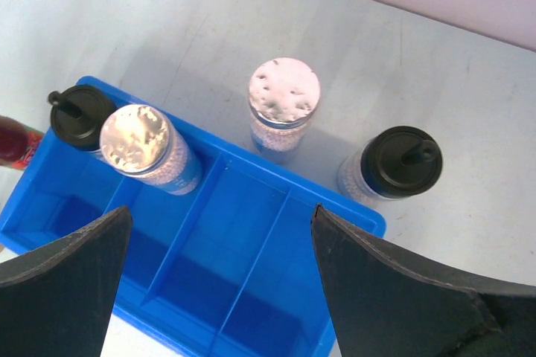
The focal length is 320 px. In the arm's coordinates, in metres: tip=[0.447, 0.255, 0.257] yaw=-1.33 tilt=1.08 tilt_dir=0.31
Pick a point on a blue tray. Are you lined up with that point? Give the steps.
Blue tray: at (221, 291)
Where the gripper would land if it went straight down: (246, 229)
Error right in the picture: about -0.030 m
Error up in the picture: about -0.071 m
Picture right, in the arm's axes = (cos(yaw), sin(yaw)) = (cos(-1.33), sin(-1.33)) = (0.238, -0.971)
Picture up, in the arm's axes = (-sin(yaw), cos(yaw)) = (0.971, 0.238)
Move = error right * picture right + error up * picture up = -0.030 * (0.238, -0.971) + (-0.071) * (0.971, 0.238) = (-0.076, 0.012) m
New position = tip + move = (0.447, 0.255) + (-0.076, 0.012) = (0.371, 0.267) m
Length of the move = sqrt((-0.076)^2 + 0.012^2) = 0.077 m
Lined up (within 0.02 m)? 0.077 >= 0.02, so no
